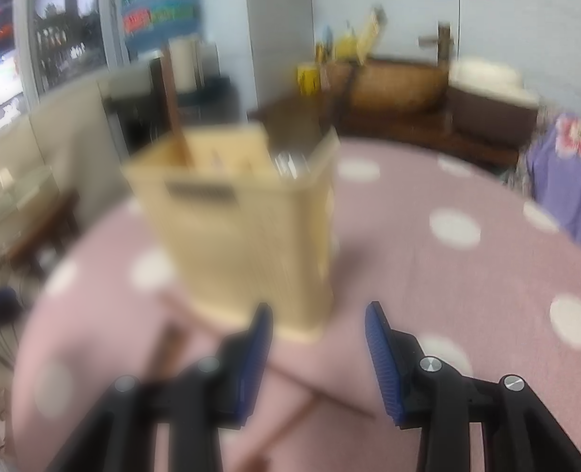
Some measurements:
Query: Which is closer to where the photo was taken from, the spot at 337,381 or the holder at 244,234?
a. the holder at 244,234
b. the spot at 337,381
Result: a.
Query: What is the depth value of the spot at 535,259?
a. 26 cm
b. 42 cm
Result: a.
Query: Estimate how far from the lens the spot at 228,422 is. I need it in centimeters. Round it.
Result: 6 cm
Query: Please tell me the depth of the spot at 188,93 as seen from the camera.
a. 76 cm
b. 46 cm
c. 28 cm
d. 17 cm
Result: a.
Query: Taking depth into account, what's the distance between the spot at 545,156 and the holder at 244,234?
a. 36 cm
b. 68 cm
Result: b.
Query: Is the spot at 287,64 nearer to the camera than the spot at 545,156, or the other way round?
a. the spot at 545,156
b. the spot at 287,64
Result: a.
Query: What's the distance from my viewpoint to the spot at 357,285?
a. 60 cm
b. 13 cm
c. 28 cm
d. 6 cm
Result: c.
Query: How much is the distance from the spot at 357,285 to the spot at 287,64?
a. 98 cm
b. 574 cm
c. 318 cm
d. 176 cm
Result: a.
